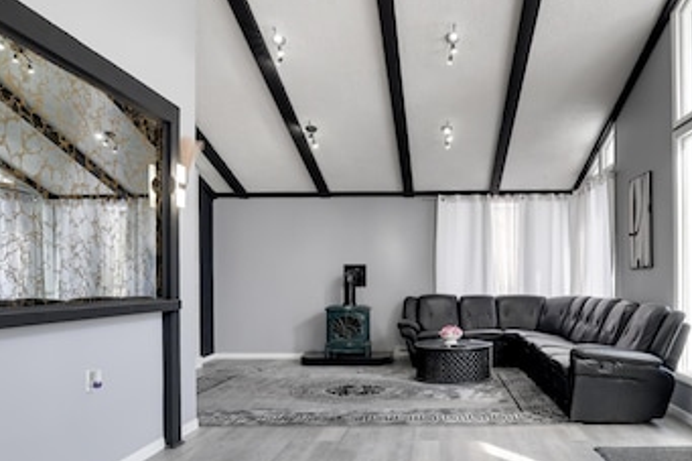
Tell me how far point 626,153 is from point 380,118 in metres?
2.84

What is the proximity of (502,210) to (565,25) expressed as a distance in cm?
356

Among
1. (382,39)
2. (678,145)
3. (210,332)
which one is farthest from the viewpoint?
(210,332)

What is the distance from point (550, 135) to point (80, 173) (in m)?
5.38

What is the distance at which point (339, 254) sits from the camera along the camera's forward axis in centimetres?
880

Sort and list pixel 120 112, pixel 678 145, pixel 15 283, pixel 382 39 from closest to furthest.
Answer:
pixel 15 283, pixel 120 112, pixel 678 145, pixel 382 39

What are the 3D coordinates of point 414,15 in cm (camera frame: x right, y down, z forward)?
(67, -194, 538)

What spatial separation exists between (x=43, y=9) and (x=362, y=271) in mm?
6051

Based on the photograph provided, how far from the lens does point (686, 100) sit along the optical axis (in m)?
4.49

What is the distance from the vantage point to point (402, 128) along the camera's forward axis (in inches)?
274

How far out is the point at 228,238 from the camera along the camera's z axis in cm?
915

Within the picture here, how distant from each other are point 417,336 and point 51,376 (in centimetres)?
527

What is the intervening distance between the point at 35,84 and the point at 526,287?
676 cm

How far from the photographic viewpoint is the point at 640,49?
5273 millimetres

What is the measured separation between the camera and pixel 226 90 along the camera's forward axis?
21.5 ft

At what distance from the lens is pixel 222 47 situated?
5.93m

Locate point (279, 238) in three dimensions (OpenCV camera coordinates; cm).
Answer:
(-95, 16, 898)

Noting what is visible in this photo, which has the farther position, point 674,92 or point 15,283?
point 674,92

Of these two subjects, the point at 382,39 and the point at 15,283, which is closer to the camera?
the point at 15,283

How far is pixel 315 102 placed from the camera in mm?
6733

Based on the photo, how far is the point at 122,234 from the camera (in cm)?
369

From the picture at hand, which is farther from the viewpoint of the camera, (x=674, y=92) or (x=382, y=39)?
(x=382, y=39)

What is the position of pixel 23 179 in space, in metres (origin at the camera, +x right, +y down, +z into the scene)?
(-1.43, -0.21, 2.90)
